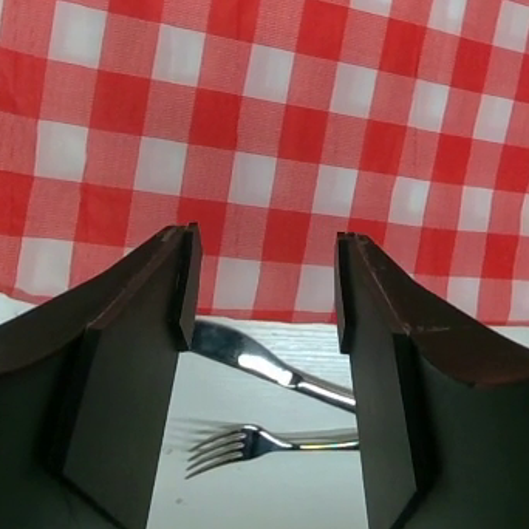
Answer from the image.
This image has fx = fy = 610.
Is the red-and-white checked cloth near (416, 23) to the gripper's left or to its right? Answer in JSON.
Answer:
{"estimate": "right"}
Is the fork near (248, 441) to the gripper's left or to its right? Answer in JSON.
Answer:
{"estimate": "left"}
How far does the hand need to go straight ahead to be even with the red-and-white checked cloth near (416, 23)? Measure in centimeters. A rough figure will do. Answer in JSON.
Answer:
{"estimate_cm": 24}
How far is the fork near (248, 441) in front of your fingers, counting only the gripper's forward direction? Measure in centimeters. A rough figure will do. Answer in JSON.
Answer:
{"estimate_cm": 4}
